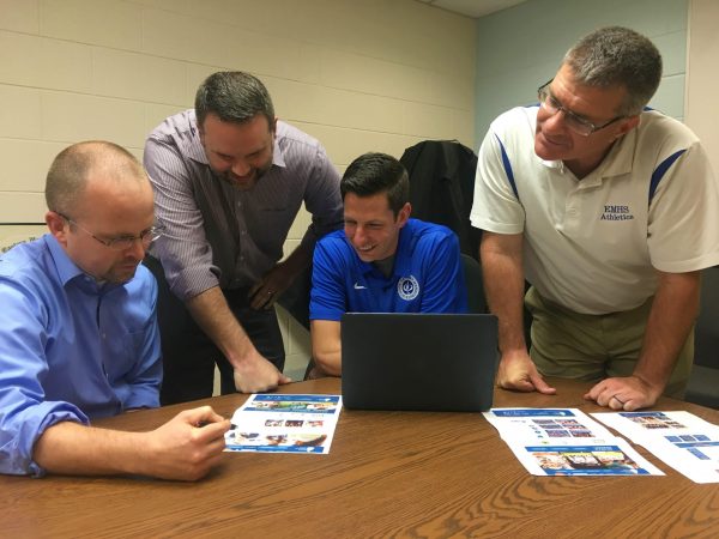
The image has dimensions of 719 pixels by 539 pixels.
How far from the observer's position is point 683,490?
3.17ft

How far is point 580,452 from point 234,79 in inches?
50.6

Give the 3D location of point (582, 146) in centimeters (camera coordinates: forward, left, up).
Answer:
(149, -57, 31)

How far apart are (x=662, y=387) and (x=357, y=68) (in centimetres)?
280

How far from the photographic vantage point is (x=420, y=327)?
4.09 feet

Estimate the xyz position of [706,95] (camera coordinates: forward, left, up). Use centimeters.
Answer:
(312, -185, 93)

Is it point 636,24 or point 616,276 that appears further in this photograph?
point 636,24

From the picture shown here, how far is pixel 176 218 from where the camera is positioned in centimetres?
176

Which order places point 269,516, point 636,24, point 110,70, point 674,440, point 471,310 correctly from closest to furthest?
point 269,516 < point 674,440 < point 471,310 < point 110,70 < point 636,24

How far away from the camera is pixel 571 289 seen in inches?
69.2

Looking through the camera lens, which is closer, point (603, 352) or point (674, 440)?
point (674, 440)

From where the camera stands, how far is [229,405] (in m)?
1.38

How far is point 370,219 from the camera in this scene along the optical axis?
72.4 inches

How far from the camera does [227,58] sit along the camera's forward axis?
10.4ft

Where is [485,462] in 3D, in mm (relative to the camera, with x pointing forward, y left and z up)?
(1061, -229, -351)

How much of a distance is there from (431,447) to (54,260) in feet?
2.84

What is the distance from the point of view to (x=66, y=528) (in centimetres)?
82

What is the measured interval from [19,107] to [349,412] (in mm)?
2252

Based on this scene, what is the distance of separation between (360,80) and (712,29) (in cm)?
195

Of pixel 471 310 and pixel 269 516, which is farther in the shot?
pixel 471 310

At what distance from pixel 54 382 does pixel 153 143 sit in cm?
91

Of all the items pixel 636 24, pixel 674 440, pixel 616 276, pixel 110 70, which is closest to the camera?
pixel 674 440

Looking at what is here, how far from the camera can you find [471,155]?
3.47m
